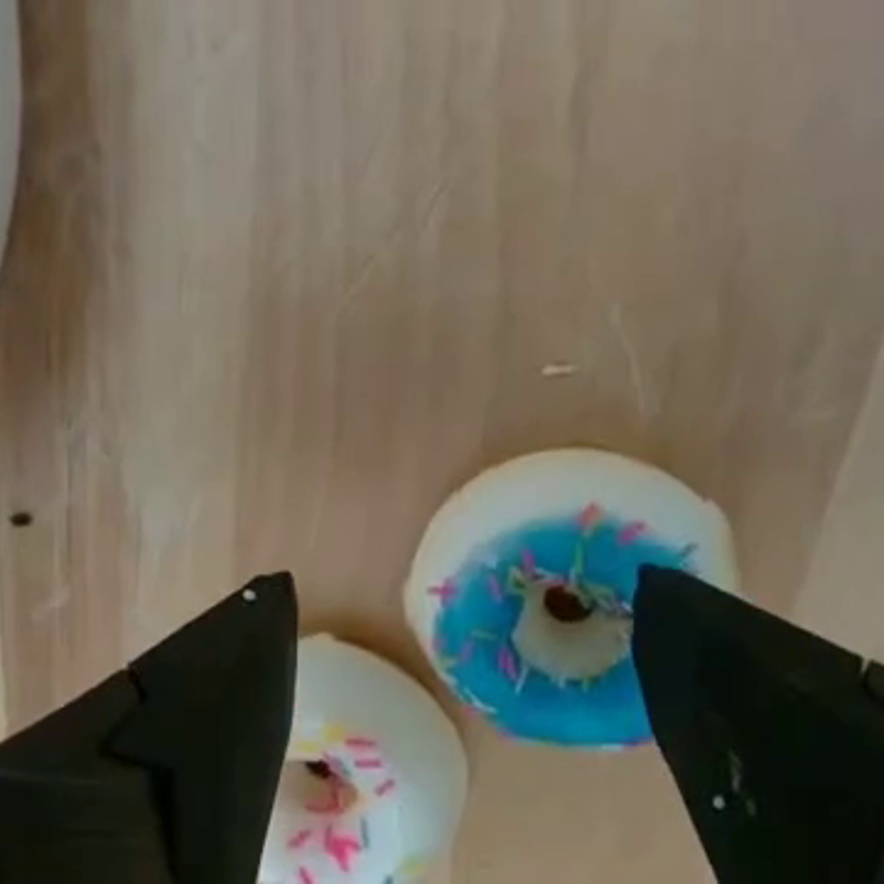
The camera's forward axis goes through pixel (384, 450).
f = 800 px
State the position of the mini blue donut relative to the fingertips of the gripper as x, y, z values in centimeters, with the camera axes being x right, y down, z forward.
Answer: [1.2, 0.3, 1.6]
